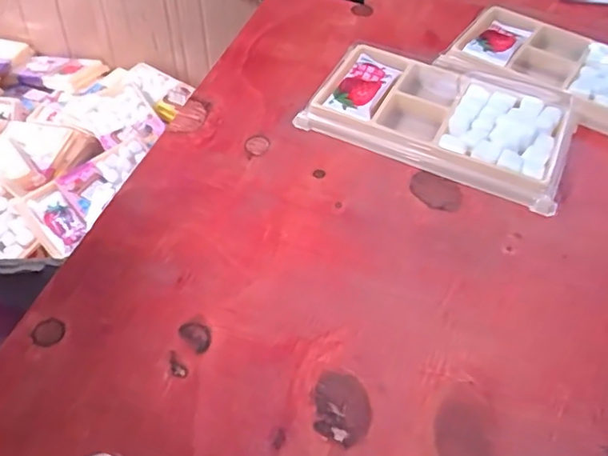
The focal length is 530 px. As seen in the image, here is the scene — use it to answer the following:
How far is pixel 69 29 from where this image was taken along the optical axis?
669 millimetres

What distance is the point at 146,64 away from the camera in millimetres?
659

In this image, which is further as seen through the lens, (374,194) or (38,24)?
(38,24)

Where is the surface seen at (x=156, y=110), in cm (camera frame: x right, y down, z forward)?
(-16.4, -13.1, 59.2)

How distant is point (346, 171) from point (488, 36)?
149 mm

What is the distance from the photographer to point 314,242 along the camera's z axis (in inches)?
9.40

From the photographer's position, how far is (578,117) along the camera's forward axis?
0.979 ft

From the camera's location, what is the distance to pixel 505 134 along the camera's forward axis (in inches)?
10.81

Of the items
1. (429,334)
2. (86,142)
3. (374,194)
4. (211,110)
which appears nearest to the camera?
(429,334)

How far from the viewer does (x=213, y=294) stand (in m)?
0.221

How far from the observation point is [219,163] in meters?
0.268

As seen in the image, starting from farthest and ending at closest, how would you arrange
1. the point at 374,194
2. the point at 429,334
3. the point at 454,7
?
the point at 454,7 → the point at 374,194 → the point at 429,334

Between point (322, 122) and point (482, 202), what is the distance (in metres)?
0.092

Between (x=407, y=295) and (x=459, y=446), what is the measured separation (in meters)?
0.063

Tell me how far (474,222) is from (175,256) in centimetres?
13.9

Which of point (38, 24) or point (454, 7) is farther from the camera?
point (38, 24)

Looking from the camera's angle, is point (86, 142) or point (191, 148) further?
point (86, 142)

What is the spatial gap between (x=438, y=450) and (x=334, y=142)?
16.0cm

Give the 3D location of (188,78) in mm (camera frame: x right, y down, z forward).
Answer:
(-142, -184, 656)

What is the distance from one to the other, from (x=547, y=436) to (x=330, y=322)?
0.088 meters

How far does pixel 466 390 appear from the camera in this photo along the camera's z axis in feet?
0.652

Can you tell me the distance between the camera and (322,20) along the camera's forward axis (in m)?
0.361

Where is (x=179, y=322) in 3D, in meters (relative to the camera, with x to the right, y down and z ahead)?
(-0.049, 0.037, 0.211)
